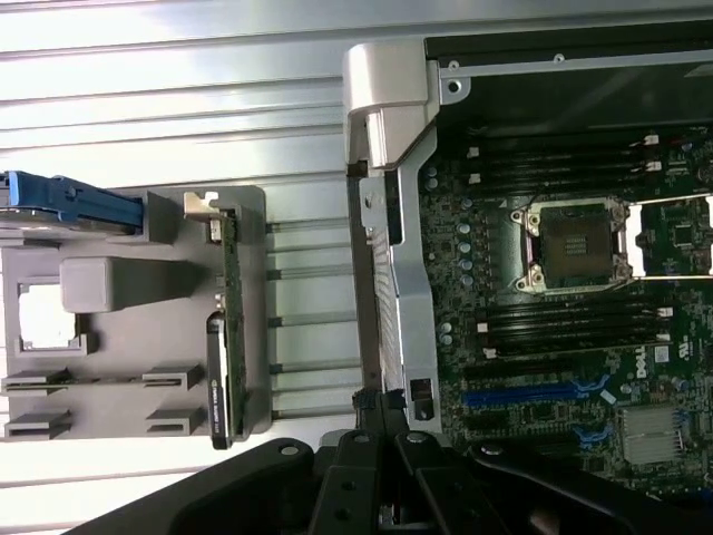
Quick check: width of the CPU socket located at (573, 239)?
roughly 8.3 cm
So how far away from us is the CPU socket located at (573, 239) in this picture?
roughly 35.4 cm
